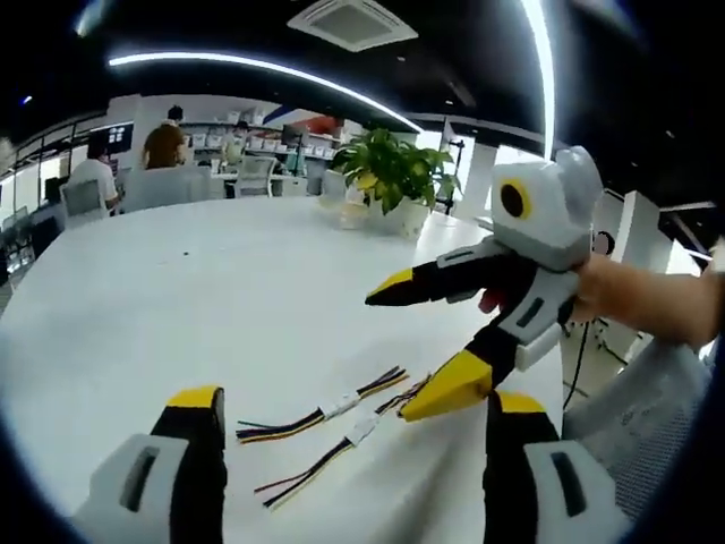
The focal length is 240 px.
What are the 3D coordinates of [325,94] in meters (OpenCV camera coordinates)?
(-0.760, -4.181, 4.097)

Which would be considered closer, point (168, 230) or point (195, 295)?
point (195, 295)

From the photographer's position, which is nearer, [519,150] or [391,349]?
[391,349]

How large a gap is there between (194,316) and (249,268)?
0.15m

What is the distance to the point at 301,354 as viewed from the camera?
0.22 metres

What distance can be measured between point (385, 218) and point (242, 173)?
2397mm

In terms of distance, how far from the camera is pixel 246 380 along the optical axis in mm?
172

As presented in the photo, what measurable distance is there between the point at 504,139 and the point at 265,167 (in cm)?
475.5

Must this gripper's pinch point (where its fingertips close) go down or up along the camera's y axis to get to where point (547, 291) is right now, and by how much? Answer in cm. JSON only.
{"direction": "up", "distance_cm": 4.5}

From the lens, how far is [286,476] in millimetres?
109

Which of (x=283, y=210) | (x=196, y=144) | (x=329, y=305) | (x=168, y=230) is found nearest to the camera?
(x=329, y=305)

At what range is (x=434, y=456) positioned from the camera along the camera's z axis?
138mm

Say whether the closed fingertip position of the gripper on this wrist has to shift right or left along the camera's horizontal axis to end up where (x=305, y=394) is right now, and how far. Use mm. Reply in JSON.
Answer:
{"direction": "left", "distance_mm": 41}

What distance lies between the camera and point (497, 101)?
273.8 centimetres

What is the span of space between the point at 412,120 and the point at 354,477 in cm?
629.8

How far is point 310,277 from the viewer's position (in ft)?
1.21

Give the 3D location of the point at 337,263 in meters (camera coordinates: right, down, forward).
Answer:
(-0.042, -0.034, 0.435)

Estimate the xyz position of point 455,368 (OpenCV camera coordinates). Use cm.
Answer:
(4.6, 4.2, 10.3)

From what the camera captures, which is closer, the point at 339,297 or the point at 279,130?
the point at 339,297

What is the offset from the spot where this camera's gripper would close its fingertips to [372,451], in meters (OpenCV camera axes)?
(0.011, 0.069, 0.014)

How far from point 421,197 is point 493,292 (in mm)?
571

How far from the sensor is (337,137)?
17.096 feet

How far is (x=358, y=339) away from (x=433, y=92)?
4992 mm

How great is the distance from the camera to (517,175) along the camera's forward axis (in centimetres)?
11.7

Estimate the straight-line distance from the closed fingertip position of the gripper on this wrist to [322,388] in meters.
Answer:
0.08

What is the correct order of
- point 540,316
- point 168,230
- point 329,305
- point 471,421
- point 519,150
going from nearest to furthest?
point 540,316 → point 471,421 → point 329,305 → point 168,230 → point 519,150

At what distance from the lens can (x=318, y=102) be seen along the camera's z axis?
14.760 ft
